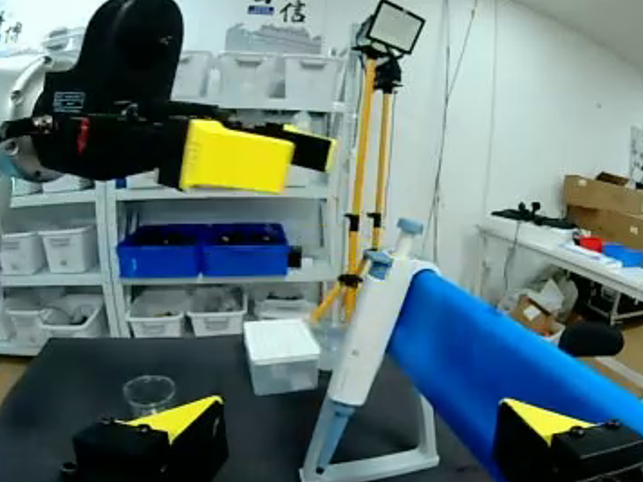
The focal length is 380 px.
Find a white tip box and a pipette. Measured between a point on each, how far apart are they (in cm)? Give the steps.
White tip box: pixel (280, 354), depth: about 53.6 cm
Pipette: pixel (362, 334), depth: about 26.5 cm
Difference across the image: about 14.2 cm
Depth difference = 53.6 - 26.5 = 27.1 cm
Distance = sqrt(difference across the image^2 + depth difference^2) = sqrt(14.2^2 + 27.1^2) = 30.6 cm
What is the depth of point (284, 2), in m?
1.909
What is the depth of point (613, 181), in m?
3.067
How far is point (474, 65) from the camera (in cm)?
243.1
